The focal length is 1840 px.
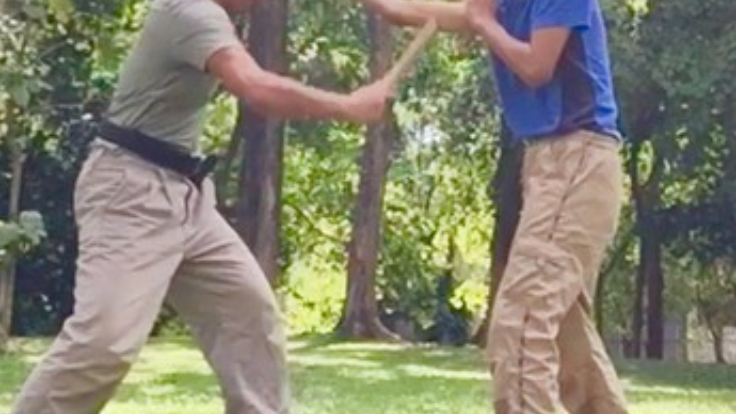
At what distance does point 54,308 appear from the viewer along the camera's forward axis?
3757 centimetres

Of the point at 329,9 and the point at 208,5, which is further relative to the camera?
the point at 329,9

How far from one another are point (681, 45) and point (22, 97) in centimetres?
937

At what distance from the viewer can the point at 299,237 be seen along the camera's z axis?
159ft

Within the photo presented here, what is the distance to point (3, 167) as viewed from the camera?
3713 centimetres

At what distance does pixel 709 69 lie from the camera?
25.3 m

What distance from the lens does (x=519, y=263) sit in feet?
20.7

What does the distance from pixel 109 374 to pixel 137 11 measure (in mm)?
19538

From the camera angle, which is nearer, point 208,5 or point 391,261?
point 208,5

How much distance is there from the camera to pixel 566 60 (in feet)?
20.8

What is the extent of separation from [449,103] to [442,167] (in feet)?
31.0

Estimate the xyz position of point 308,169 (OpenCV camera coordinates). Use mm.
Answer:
(-1485, -928, 45627)

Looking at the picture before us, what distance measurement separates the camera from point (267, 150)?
2587 cm

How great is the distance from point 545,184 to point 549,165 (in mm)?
69

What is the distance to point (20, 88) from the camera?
2357 cm

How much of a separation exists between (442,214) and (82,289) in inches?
1605

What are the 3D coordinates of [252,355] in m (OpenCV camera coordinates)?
(-0.43, 0.55, 6.85)

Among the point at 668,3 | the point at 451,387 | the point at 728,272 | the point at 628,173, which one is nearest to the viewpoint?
the point at 451,387

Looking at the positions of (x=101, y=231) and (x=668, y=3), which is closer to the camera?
(x=101, y=231)

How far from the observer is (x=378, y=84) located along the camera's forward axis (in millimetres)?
5919

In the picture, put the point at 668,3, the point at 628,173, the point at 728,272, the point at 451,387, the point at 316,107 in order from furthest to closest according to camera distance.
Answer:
the point at 728,272
the point at 628,173
the point at 668,3
the point at 451,387
the point at 316,107

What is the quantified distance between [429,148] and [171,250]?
37.1 meters

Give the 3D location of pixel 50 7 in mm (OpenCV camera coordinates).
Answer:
(-3283, -2060, 18895)
